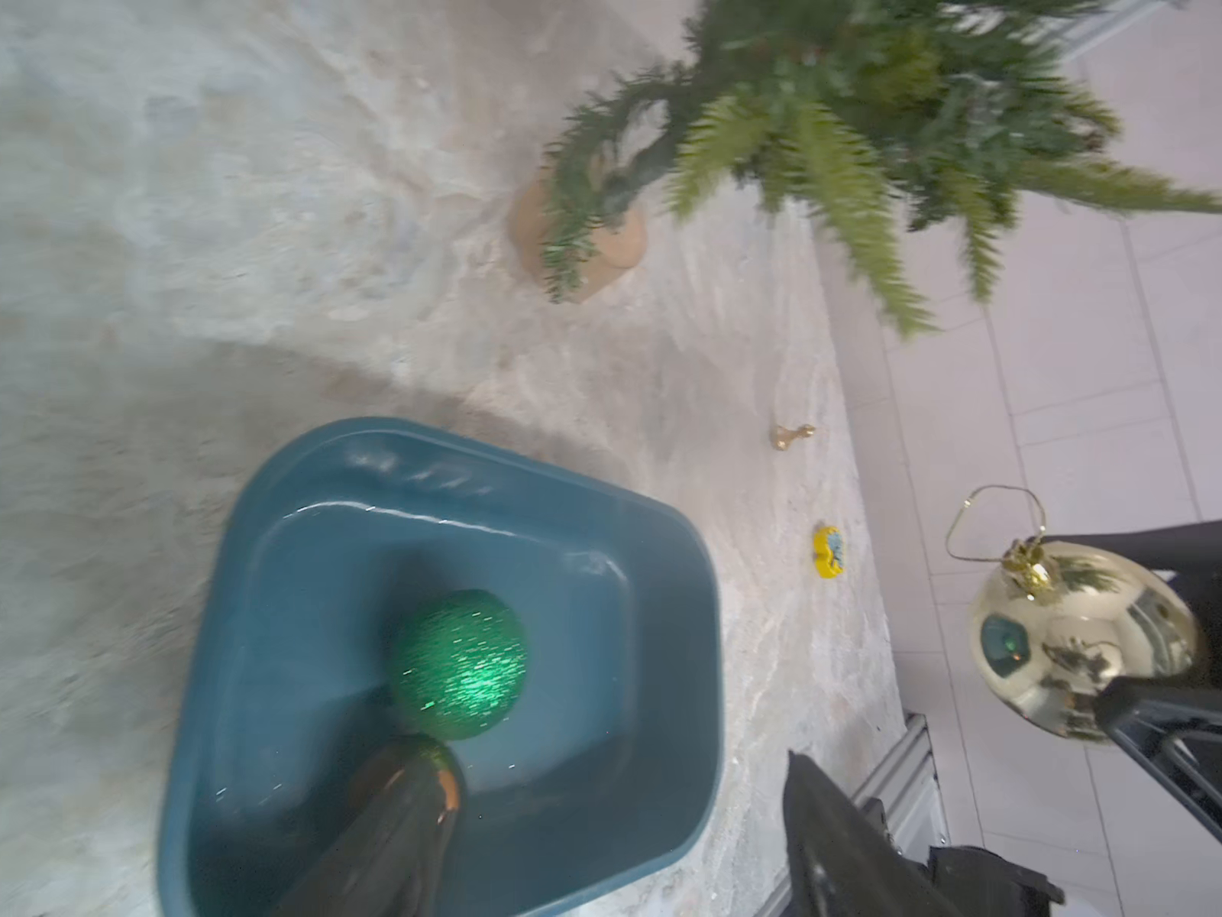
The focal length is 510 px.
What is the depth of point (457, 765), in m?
0.203
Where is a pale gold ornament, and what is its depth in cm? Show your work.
Location: (1078, 636)
Endpoints: (1003, 700), (1101, 550)
Span in the image = √((1101 − 1003)² + (700 − 550)²) = 179 px
True span ≈ 5.9 cm
Depth = focal length × true span ÷ span in the image = 510 × 5.9 ÷ 179 = 16.8 cm
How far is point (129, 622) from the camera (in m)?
0.171
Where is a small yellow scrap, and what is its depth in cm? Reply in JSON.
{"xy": [829, 552], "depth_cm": 53.9}
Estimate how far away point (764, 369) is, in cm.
53.7
